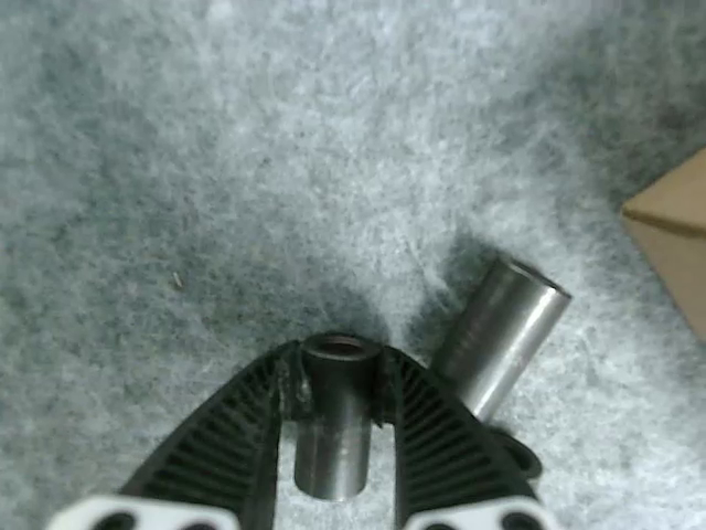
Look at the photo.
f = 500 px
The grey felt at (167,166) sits 0.114 metres from the camera.
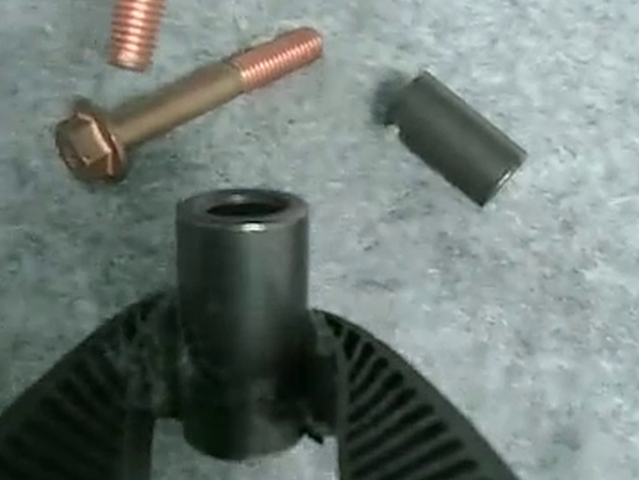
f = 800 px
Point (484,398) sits 0.183 metres from the camera.
